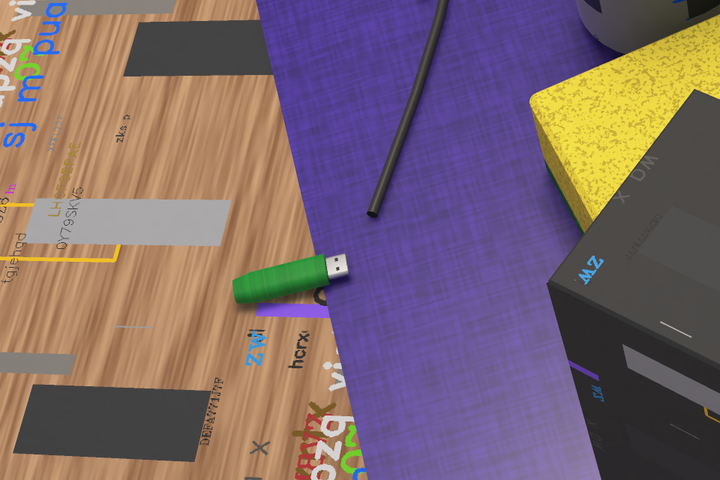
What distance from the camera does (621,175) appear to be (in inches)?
23.10

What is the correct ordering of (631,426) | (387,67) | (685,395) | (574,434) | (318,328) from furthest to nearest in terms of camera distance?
1. (387,67)
2. (318,328)
3. (574,434)
4. (631,426)
5. (685,395)

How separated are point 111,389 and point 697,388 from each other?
0.257 m

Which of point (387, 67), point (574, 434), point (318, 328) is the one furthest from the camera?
point (387, 67)

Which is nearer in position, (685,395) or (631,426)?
(685,395)

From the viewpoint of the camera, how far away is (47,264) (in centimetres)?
66.8

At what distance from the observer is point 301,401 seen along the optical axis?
61.3 centimetres

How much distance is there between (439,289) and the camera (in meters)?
0.624

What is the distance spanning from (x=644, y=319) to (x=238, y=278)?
0.238 m

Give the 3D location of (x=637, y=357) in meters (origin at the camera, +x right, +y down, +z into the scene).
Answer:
(0.062, 0.026, 0.435)

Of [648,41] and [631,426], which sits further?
[648,41]

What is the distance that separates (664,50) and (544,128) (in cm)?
4.5

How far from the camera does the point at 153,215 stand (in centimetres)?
66.9

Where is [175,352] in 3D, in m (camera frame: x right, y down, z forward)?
(-0.060, 0.036, 0.635)

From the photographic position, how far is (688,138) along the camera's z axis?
44.7 cm

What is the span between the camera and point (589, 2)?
644mm

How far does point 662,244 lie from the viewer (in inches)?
17.01

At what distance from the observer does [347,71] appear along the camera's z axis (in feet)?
2.246

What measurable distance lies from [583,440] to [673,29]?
143 millimetres

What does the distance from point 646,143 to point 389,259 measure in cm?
9.6

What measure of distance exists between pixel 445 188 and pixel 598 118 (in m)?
0.067

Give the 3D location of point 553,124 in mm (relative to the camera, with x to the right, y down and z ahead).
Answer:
(60, -35, 603)
